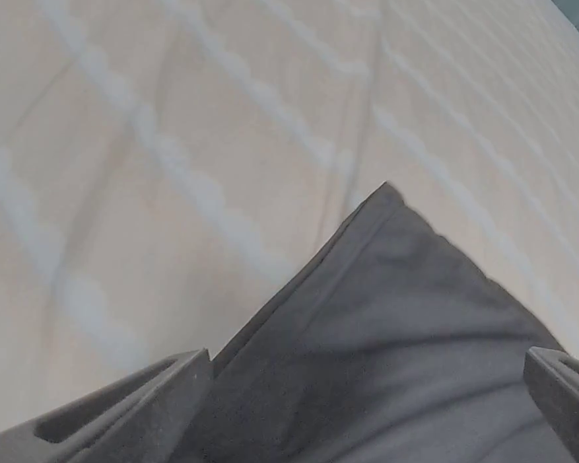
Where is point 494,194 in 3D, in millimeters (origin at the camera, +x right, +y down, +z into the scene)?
(173, -29, 258)

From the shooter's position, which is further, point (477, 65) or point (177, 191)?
point (477, 65)

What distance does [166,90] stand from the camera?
19.3 cm

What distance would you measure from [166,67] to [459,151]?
0.763ft

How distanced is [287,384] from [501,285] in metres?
0.167

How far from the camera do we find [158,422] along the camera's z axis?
7.7cm

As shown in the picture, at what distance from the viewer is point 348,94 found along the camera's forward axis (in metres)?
0.239

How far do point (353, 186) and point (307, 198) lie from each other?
0.107ft

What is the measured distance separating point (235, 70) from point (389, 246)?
151mm

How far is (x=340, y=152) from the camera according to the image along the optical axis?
218mm

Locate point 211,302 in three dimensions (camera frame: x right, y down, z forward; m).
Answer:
(-0.037, 0.034, 0.165)

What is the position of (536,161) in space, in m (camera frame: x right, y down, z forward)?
(0.264, -0.072, 0.303)

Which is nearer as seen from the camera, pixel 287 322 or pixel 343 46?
pixel 287 322

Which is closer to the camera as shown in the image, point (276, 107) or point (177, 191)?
point (177, 191)

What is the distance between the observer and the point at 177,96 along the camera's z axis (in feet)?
0.639

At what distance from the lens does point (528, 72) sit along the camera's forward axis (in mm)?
384

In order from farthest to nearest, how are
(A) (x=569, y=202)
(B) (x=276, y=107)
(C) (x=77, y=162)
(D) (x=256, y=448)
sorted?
(A) (x=569, y=202) > (B) (x=276, y=107) > (C) (x=77, y=162) > (D) (x=256, y=448)

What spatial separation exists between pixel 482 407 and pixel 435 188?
0.154 metres

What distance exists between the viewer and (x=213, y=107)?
201 millimetres

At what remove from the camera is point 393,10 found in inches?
12.12

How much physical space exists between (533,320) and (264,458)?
209 mm

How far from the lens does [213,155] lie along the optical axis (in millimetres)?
191

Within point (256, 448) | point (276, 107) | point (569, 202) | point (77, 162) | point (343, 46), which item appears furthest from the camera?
point (569, 202)
